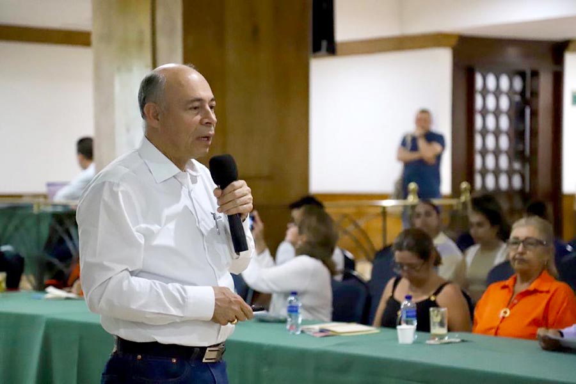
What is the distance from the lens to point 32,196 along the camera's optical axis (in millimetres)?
12555

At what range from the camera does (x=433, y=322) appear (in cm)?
410

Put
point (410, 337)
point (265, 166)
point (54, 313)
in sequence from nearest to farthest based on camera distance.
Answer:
1. point (410, 337)
2. point (54, 313)
3. point (265, 166)

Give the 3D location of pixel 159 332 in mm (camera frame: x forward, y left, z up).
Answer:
(2359, 311, -341)

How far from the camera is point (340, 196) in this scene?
44.6 ft

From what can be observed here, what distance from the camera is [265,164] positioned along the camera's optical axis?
6.53 m

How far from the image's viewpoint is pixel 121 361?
2389 mm

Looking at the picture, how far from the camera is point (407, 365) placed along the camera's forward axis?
10.9 feet

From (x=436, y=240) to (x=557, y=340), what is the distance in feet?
10.2

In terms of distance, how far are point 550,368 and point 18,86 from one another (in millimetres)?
10571

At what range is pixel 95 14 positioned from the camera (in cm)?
652

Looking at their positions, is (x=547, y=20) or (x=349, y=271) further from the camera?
(x=547, y=20)

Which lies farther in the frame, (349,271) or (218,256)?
(349,271)

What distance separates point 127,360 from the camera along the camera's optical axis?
7.79ft

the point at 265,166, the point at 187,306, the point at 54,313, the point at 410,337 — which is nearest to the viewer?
the point at 187,306

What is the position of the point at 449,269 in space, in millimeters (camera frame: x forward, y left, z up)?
(6113, -1016, -489)

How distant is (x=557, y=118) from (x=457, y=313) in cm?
979

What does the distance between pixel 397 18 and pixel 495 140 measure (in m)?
2.27

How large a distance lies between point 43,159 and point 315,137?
3.82 meters

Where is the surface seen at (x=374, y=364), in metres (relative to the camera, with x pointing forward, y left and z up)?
(3.42, -0.30, -0.61)

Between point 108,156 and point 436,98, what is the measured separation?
7.02 metres

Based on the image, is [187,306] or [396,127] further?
[396,127]

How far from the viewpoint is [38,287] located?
7691mm
